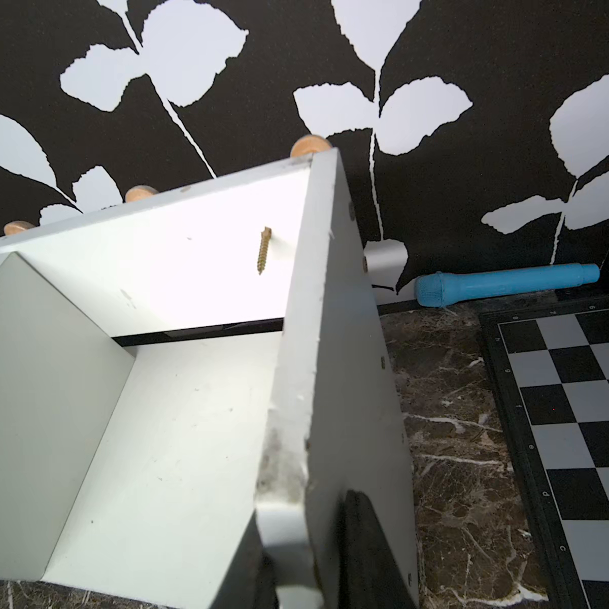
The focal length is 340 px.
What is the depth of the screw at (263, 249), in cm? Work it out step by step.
Physical size: about 2.1 cm
Edge pixels: (260, 274), (267, 227)
Apparent size = sqrt((267 - 260)^2 + (274 - 227)^2) = 48 px
Depth = focal length * physical size / apparent size = 340 * 2.1 / 48 = 14.9 cm
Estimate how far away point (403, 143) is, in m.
0.37
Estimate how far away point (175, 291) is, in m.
0.20
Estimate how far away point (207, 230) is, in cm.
16.4
